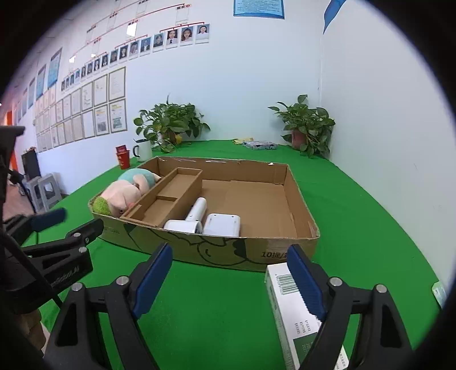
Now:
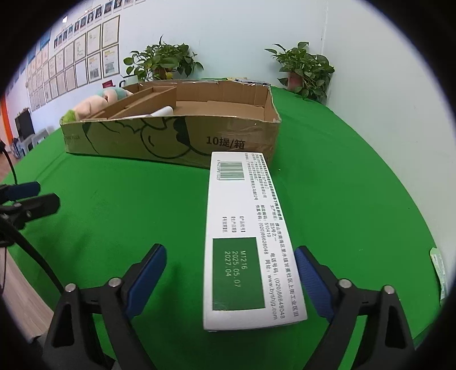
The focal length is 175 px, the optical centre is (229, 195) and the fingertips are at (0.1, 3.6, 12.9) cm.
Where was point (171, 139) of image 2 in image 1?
[229, 253]
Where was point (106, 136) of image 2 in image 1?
[154, 240]
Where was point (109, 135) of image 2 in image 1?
[158, 239]
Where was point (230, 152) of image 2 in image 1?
[281, 263]
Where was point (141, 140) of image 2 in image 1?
[197, 250]
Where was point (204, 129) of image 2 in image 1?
[260, 247]
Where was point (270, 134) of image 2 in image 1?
[311, 248]
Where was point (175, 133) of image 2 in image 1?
[234, 249]
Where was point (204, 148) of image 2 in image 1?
[258, 259]
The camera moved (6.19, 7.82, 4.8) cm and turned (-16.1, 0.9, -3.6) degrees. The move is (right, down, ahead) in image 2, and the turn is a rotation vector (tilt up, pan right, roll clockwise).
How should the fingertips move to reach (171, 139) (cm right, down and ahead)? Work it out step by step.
In image 1: (229, 253)
Lens distortion: too large to triangulate
Depth by eye ≈ 19.3 cm
Right of the camera ≈ -6.9 cm
Down from the camera ≈ -6.6 cm
From the fingertips = (right, down, depth) − fingertips = (-6.9, -6.6, 19.3) − (0.1, 3.6, 12.9) = (-7.0, -10.2, 6.4) cm
Would the fingertips close on that exact spot? no
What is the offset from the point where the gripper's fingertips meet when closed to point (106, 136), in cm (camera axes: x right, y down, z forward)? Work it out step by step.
In image 1: (154, 240)
Lens distortion: too large to triangulate
Depth by eye ≈ 19.8 cm
Right of the camera ≈ -17.9 cm
Down from the camera ≈ -8.6 cm
From the fingertips = (right, down, depth) − fingertips = (-17.9, -8.6, 19.8) − (0.1, 3.6, 12.9) = (-18.0, -12.2, 6.9) cm
Would the fingertips close on that exact spot? no
